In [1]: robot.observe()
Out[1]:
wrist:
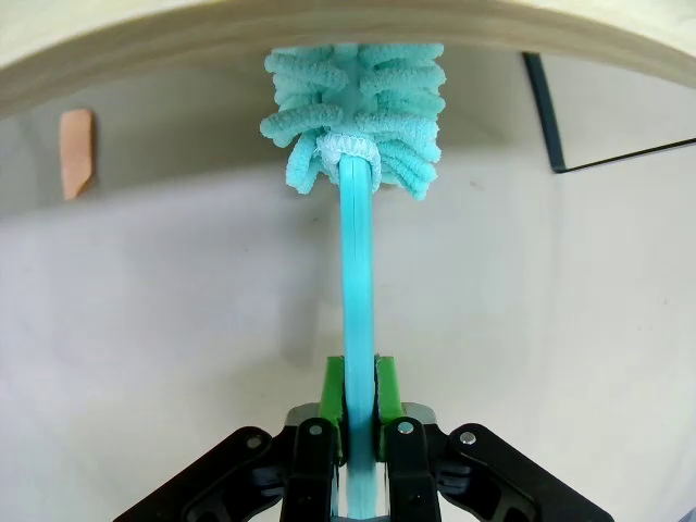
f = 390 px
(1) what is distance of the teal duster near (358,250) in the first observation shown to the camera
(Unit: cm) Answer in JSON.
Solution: {"answer_cm": 12.3}
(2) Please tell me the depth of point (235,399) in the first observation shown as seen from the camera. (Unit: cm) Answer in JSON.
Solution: {"answer_cm": 19.3}
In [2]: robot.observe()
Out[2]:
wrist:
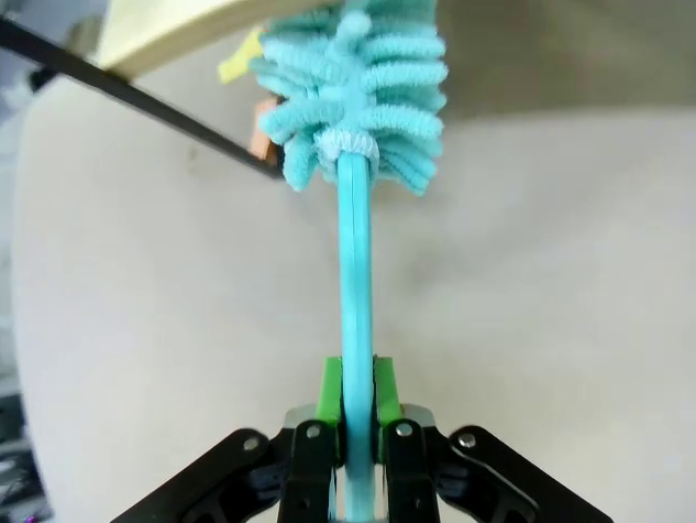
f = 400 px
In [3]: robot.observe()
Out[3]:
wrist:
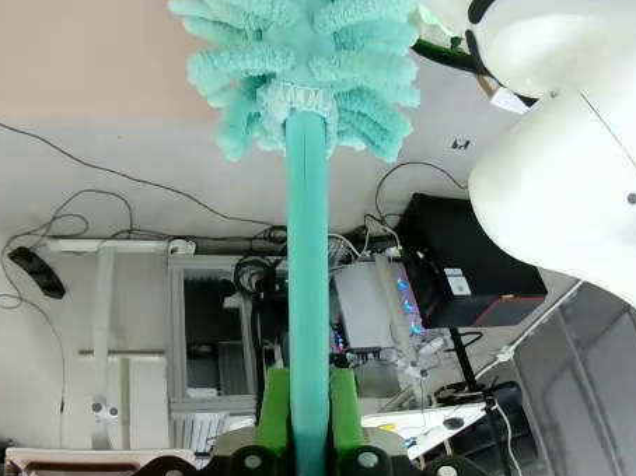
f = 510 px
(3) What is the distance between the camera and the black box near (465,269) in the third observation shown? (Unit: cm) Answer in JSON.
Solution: {"answer_cm": 180.5}
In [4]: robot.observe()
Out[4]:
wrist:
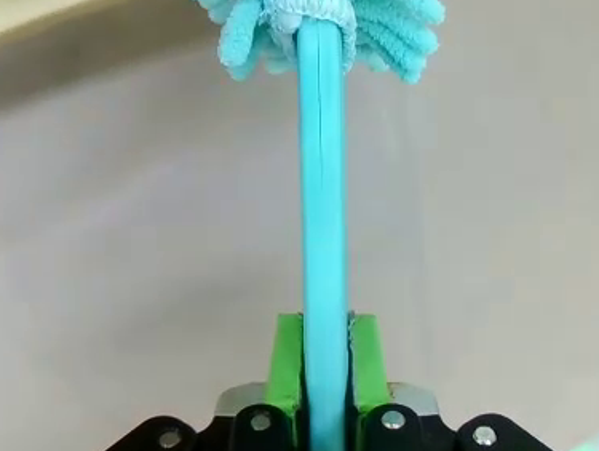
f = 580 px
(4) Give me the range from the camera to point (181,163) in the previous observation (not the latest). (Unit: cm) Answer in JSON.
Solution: {"answer_cm": 168.3}
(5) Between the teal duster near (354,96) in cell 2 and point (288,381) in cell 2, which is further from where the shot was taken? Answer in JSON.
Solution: {"answer": "point (288,381) in cell 2"}
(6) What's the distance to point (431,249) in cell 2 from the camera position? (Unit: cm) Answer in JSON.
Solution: {"answer_cm": 23.0}
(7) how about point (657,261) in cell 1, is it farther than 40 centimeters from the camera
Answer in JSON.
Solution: {"answer": false}
